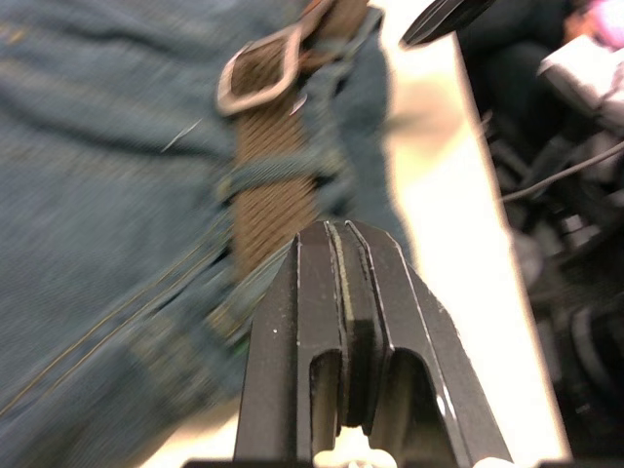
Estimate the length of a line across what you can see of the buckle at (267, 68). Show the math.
Real span: about 4.8 cm
Edges: (217, 90), (299, 55)
Apparent span = sqrt((299 - 217)^2 + (90 - 55)^2) = 89 px
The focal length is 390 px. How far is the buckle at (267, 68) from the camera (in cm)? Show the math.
Distance from the camera = focal length * real span / apparent span = 390 * 4.8 / 89 = 21.0 cm
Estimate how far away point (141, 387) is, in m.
0.13
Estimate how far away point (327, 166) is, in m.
0.19
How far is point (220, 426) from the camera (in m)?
0.14
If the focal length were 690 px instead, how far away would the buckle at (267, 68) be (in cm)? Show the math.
Distance from the camera = focal length * real span / apparent span = 690 * 4.8 / 89 = 37.2 cm
